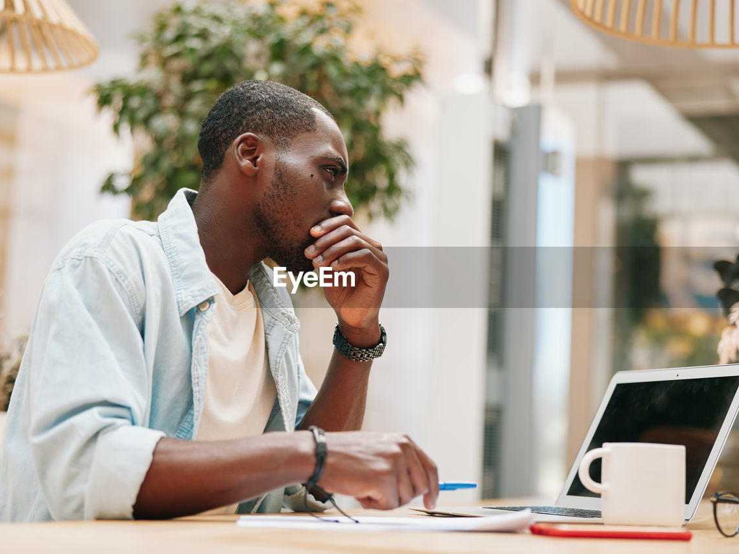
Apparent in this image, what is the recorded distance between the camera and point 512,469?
316 cm

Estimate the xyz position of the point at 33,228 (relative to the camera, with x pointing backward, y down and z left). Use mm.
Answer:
(-3548, -203, 1418)

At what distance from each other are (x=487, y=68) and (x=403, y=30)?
418mm

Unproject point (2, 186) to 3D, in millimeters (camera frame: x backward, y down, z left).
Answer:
(-3512, -377, 1534)

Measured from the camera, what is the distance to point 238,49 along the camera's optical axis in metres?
2.58

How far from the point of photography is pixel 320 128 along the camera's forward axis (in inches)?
50.3

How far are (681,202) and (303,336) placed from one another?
5.63 feet

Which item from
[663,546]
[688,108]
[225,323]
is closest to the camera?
[663,546]

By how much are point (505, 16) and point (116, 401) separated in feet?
10.1

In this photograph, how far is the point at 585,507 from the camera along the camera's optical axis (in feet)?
4.36

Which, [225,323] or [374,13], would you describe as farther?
[374,13]

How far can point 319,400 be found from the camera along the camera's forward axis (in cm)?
142

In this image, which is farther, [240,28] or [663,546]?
[240,28]

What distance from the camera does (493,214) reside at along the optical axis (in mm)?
3251

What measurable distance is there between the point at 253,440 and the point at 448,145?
7.87 feet

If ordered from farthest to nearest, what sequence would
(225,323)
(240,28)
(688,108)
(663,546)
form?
(688,108), (240,28), (225,323), (663,546)

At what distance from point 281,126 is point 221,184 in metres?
0.13

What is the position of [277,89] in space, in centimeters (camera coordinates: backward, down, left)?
(-131, -29, 14)

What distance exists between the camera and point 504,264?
3241 millimetres

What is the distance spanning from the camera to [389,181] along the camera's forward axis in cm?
269

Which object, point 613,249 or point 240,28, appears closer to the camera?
point 240,28

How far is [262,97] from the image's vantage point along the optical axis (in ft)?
4.25

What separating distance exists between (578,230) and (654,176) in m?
0.40
